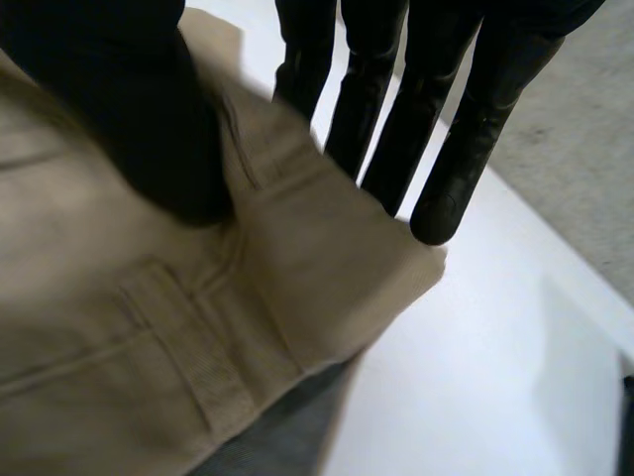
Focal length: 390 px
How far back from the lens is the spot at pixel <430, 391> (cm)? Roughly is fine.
19
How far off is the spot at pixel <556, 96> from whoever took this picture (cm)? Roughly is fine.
50
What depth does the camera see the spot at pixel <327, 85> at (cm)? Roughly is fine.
40
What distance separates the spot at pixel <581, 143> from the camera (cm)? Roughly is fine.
50
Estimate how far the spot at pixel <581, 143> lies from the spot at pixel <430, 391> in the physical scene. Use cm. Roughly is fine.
47
